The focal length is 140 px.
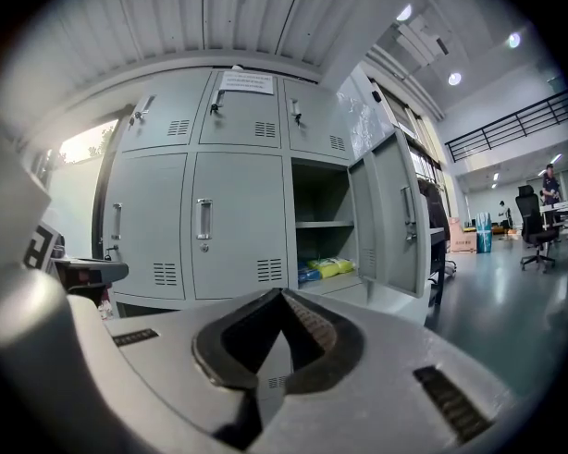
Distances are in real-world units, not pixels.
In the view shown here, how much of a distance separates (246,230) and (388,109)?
3.713m

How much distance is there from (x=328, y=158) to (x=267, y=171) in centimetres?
24.1

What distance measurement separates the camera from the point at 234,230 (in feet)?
1.184

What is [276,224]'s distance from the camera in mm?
395

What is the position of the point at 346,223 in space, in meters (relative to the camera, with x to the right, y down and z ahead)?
(0.252, -0.014, 0.536)

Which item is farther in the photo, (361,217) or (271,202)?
(361,217)

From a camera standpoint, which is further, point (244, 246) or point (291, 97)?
point (291, 97)

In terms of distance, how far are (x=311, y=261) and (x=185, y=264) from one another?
0.470m

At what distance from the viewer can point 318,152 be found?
0.457 meters

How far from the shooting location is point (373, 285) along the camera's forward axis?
19.24 inches

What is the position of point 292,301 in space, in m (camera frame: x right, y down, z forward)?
(0.006, 0.051, 0.088)

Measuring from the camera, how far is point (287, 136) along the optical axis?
1.399 feet

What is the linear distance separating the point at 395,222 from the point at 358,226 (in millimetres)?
163

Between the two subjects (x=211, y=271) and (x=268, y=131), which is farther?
(x=268, y=131)

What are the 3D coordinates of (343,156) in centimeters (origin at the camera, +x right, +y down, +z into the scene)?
(23.7, -27.7, 49.1)

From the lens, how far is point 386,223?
34.9 centimetres

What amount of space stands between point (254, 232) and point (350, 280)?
0.381m

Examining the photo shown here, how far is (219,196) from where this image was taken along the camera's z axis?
0.354 m

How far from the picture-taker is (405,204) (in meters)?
0.283

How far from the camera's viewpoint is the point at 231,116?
0.375 metres

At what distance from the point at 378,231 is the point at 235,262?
422 mm
